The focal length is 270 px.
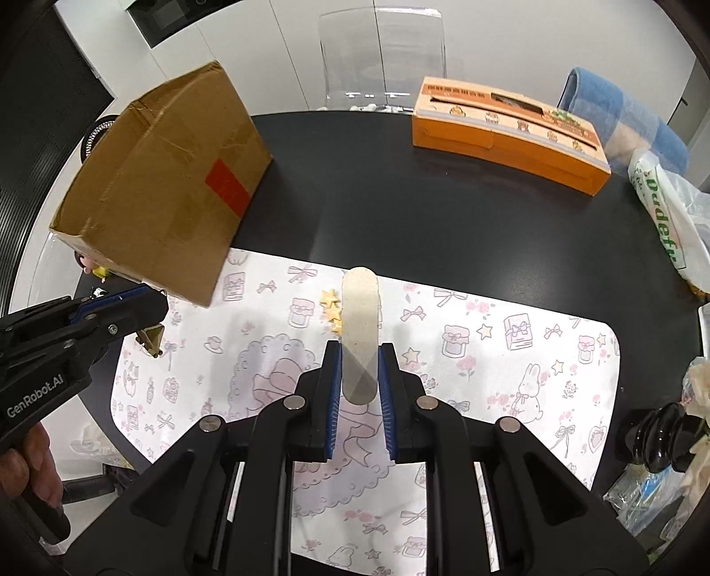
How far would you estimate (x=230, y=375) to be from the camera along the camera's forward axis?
12.68 inches

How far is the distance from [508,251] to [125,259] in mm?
458

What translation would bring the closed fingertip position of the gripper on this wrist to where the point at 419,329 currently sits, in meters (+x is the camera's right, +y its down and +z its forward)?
(0.072, 0.018, 0.177)

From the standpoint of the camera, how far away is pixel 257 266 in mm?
372

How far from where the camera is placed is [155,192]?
0.233m

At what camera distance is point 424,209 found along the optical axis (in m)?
0.360

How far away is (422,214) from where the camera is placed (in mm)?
358

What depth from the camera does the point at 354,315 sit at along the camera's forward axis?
12.1cm

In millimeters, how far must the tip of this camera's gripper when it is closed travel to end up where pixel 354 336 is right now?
15

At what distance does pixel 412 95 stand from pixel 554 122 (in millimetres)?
683

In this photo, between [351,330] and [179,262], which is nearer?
[351,330]

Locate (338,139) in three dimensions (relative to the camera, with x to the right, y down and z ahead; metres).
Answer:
(-0.030, -0.254, 0.440)

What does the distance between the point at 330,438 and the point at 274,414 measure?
0.018 m

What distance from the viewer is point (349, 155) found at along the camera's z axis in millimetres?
420

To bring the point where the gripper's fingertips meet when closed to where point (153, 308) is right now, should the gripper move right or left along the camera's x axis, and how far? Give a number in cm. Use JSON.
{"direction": "left", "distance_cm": 11.2}

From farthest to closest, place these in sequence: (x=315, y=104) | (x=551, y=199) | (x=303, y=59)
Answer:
1. (x=315, y=104)
2. (x=303, y=59)
3. (x=551, y=199)

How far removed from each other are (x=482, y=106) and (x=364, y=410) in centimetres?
46.5

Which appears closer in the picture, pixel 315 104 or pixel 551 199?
pixel 551 199

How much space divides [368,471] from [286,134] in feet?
1.878

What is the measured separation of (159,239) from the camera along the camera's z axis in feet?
0.838

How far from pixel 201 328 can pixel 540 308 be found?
1.524ft

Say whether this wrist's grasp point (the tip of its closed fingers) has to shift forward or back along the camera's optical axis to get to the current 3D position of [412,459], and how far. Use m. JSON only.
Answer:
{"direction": "back", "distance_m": 0.062}

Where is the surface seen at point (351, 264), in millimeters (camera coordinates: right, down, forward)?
(-5, -22, 348)

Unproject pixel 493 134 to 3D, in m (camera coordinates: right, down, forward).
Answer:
(0.203, -0.217, 0.322)

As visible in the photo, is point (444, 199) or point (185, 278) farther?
point (444, 199)

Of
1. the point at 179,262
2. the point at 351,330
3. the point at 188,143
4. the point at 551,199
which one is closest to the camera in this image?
the point at 351,330

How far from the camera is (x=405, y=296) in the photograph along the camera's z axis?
1.058ft
